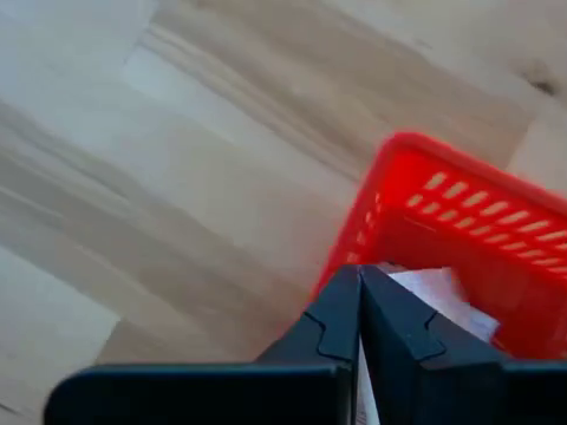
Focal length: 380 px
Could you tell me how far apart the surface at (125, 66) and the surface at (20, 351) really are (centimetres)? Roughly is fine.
approx. 14 centimeters

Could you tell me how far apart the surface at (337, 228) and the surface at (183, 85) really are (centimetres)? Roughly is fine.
approx. 10 centimeters

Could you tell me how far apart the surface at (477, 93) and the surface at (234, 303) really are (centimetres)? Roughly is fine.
approx. 14 centimeters

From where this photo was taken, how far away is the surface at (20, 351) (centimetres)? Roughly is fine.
approx. 18 centimeters

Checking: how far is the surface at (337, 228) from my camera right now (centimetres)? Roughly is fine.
approx. 17 centimeters

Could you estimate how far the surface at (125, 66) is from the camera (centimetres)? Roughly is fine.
approx. 18 centimeters

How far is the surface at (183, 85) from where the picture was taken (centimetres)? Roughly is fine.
approx. 18 centimeters

